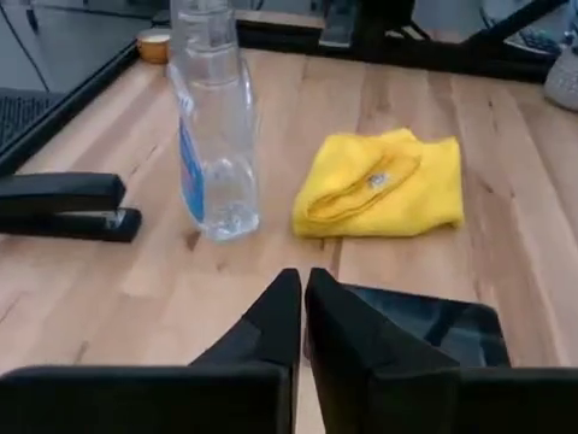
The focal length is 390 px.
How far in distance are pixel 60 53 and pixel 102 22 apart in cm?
54.7

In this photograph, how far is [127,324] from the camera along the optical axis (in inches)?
11.70

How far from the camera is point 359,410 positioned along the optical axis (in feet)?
0.216

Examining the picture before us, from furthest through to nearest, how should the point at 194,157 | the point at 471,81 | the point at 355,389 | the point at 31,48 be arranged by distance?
the point at 31,48, the point at 471,81, the point at 194,157, the point at 355,389

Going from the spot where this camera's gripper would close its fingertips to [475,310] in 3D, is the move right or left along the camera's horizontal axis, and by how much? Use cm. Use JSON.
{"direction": "right", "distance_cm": 14.4}

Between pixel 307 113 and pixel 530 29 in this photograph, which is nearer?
pixel 307 113

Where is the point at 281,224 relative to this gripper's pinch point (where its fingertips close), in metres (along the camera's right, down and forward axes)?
(-0.013, -0.012, 0.271)

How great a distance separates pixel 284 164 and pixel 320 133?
0.080 meters

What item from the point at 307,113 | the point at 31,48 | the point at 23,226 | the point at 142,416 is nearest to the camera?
the point at 142,416

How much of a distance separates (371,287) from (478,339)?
8.8cm

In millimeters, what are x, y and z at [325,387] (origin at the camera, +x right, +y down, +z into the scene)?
(8, 37, 85)

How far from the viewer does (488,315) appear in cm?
31.7

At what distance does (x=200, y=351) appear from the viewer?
28.6 cm

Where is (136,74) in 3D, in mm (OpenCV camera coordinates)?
(-233, -218, 586)

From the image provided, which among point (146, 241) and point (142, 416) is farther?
point (146, 241)

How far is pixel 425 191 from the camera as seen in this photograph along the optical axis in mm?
395

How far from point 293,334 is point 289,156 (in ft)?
1.317

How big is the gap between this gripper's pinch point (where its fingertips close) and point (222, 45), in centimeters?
20.7

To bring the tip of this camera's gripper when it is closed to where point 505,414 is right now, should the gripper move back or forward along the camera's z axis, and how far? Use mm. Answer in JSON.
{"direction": "back", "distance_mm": 71}

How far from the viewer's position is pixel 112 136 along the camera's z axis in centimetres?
47.0

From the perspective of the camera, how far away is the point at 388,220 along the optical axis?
371mm

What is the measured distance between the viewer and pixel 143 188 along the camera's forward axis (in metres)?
0.408

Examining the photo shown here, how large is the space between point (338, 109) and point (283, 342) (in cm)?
50.7

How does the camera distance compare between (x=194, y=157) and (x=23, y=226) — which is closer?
(x=194, y=157)

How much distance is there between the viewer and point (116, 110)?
0.512m

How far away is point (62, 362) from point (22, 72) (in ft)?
8.672

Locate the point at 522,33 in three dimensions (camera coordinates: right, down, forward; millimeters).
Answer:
(403, -318, 693)
